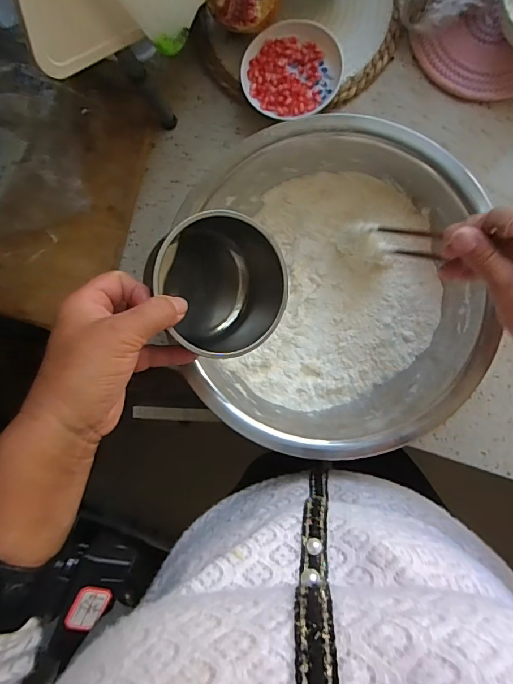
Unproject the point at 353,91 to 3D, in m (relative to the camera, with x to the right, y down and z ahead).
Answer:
(0.113, -0.291, 0.493)

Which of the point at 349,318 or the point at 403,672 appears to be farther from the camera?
the point at 349,318

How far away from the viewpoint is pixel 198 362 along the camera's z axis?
41.3 cm

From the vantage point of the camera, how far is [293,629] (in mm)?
178

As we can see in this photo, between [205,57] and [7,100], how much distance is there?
24.3 centimetres

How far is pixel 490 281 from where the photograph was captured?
0.285 meters

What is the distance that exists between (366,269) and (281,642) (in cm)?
36.9

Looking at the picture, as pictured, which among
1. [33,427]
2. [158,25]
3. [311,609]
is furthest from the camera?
[158,25]

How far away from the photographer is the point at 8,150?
1.359 feet

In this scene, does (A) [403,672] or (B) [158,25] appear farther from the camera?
(B) [158,25]

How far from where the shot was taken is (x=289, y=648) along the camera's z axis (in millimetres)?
171

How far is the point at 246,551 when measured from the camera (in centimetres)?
27.5

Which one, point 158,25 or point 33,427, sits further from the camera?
point 158,25

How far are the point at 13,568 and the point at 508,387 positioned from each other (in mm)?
475

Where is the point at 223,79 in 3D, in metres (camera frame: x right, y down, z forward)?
(-0.039, -0.312, 0.510)

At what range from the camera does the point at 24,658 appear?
27.4 cm

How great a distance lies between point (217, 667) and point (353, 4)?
2.055 feet

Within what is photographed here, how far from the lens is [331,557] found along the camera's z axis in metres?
0.270

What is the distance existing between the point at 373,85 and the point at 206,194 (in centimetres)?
25.6

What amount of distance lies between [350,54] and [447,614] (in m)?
0.546

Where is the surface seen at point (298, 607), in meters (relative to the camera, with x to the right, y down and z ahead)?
(0.019, 0.116, 0.188)

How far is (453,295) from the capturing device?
0.431 m

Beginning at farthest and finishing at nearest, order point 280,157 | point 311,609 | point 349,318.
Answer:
point 349,318 > point 280,157 > point 311,609
